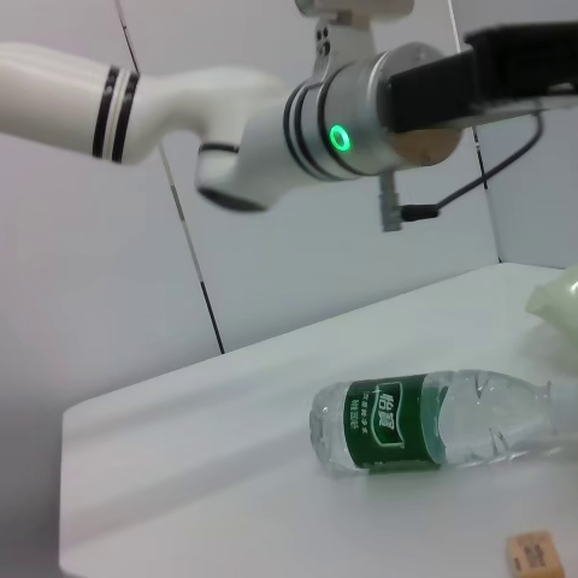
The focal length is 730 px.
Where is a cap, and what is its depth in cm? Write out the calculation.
Location: (565, 397)
Edge pixels: (565, 384), (569, 432)
Apparent size = √((569 - 565)² + (432 - 384)²) = 48 px
Real size ≈ 2.9 cm
Distance from the camera = focal length · real size / apparent size = 730 · 2.9 / 48 = 44.1 cm
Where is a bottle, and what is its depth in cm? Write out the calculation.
Location: (444, 418)
Edge pixels: (445, 372), (450, 465)
Apparent size = √((450 - 445)² + (465 - 372)²) = 93 px
Real size ≈ 5.9 cm
Distance from the camera = focal length · real size / apparent size = 730 · 5.9 / 93 = 46.3 cm
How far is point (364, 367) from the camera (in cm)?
72.1
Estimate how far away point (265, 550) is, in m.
0.432
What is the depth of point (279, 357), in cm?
82.7
